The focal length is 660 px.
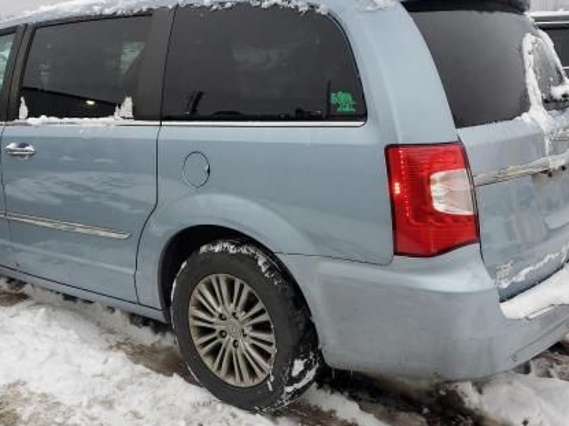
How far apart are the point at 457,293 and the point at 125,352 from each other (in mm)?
1841

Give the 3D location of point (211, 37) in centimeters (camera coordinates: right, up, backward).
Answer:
(-32, 77, -284)

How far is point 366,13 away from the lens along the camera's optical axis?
2.42 m

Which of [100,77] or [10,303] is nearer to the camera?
[100,77]

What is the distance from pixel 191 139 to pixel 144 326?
1.37 m

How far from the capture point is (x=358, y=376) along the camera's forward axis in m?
3.24

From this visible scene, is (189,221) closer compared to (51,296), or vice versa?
(189,221)

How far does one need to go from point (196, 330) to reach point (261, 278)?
526mm

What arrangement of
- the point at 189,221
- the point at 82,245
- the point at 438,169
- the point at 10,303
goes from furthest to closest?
1. the point at 10,303
2. the point at 82,245
3. the point at 189,221
4. the point at 438,169

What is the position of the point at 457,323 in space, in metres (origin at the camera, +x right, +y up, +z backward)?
(0.59, -0.38, -2.31)

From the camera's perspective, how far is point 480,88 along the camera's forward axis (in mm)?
2551

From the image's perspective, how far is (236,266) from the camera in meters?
2.71

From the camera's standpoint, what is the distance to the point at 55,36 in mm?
3506

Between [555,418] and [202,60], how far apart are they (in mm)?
2109

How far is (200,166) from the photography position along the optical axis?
2747mm

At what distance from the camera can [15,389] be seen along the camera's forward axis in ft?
9.94

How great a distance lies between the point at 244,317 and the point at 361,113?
1.01 m

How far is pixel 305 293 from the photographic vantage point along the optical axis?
2566 millimetres

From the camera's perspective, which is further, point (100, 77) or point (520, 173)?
point (100, 77)

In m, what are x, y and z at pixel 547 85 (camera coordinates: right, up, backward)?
(1.17, 0.57, -2.99)

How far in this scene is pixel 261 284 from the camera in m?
2.65

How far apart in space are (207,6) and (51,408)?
1913 millimetres

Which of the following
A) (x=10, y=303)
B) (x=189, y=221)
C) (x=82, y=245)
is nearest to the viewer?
(x=189, y=221)
